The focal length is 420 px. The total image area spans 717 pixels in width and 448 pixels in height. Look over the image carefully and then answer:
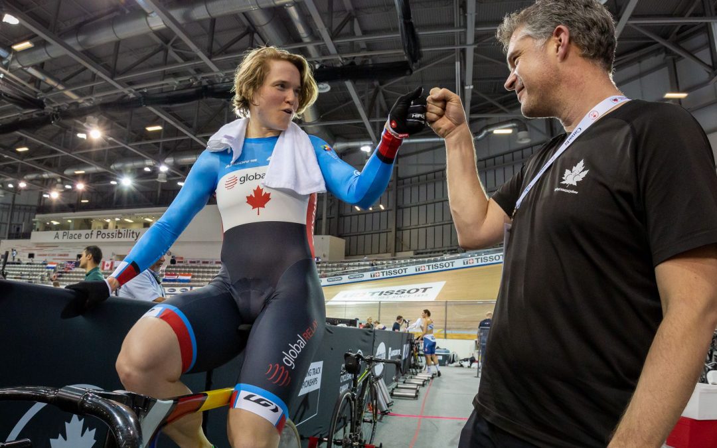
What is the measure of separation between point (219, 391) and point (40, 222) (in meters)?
38.2

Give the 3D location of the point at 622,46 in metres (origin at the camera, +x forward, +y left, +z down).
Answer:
(15.89, -10.00, -6.74)

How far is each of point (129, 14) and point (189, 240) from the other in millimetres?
16019

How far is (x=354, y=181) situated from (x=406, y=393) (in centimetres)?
619

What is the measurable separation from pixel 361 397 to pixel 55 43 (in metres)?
13.9

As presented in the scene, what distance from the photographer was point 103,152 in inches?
993

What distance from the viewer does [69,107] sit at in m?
16.1

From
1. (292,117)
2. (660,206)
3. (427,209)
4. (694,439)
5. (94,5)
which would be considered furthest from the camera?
(427,209)

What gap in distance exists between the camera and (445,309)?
550 inches

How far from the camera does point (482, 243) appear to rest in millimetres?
1358

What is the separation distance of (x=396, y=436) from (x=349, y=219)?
2241 centimetres

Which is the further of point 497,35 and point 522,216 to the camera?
point 497,35

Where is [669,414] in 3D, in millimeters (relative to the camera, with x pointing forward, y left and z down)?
(669, -496, 304)

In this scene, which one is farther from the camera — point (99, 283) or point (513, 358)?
point (99, 283)

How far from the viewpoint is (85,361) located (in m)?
1.59

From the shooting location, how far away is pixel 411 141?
67.1 ft

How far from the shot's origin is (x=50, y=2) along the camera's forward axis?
40.8 feet

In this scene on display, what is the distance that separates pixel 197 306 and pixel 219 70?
1339 cm

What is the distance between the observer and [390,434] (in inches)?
183

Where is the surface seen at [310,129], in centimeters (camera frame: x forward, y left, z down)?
(1883, 216, -426)

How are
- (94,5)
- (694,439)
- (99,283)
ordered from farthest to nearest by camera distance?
(94,5)
(694,439)
(99,283)

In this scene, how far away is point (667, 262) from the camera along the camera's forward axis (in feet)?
2.50

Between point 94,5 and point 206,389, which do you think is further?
point 94,5
